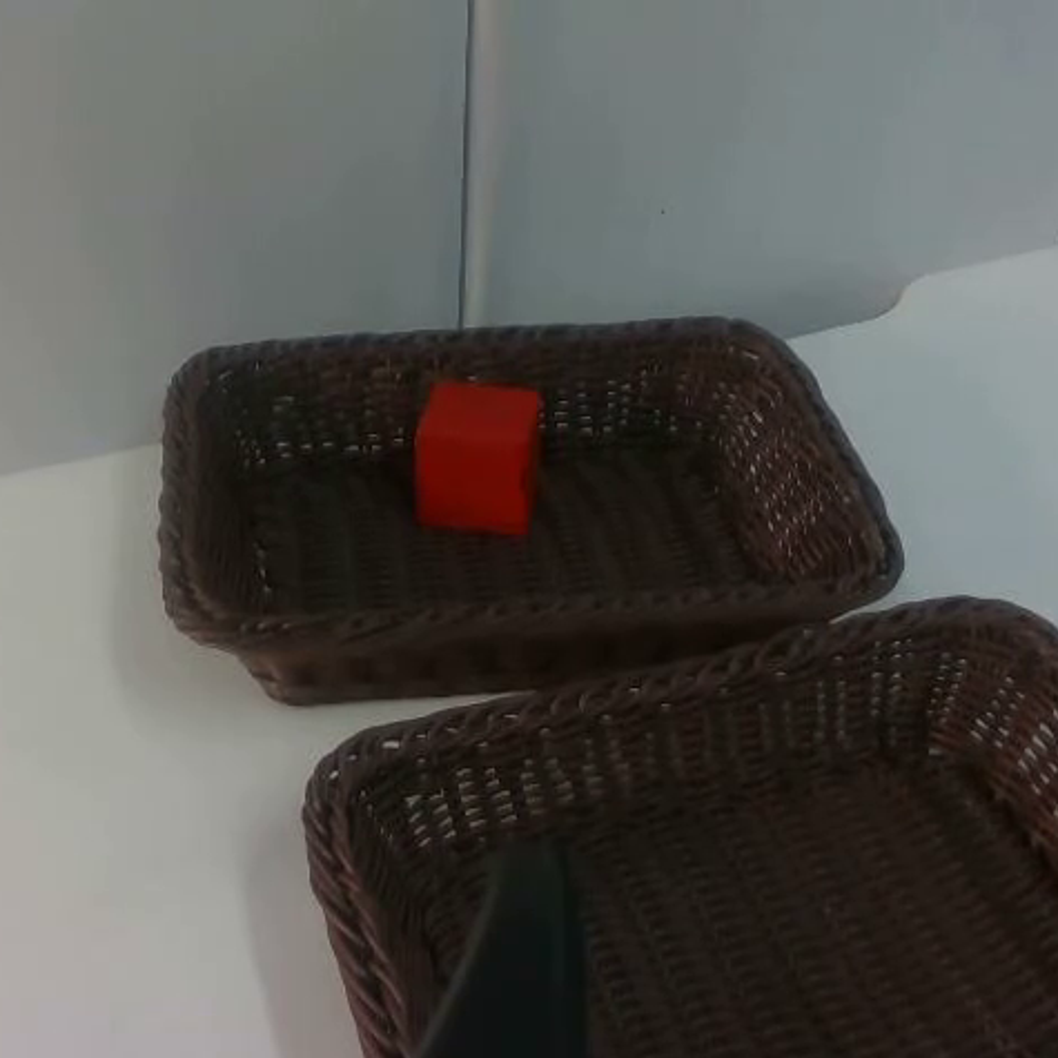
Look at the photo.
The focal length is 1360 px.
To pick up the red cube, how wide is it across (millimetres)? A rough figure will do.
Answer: 54 mm
